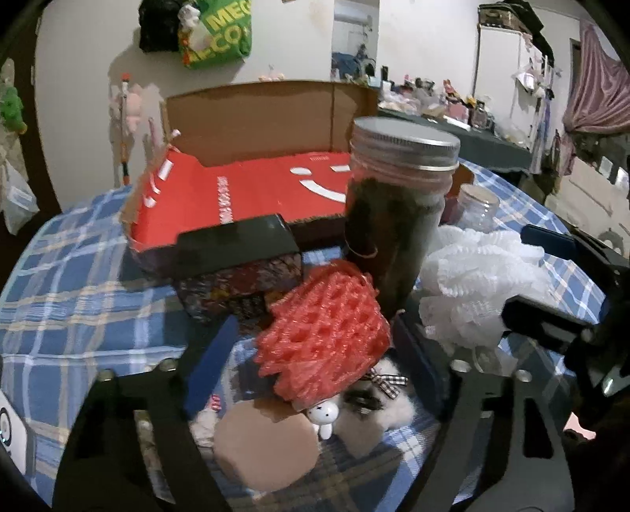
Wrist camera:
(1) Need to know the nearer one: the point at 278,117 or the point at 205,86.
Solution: The point at 278,117
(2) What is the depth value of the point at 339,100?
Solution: 0.365 metres
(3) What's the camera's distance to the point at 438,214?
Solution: 0.118 metres
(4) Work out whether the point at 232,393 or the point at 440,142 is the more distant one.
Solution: The point at 232,393
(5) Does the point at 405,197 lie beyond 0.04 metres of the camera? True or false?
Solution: True
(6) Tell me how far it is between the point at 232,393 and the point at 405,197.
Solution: 0.141 metres
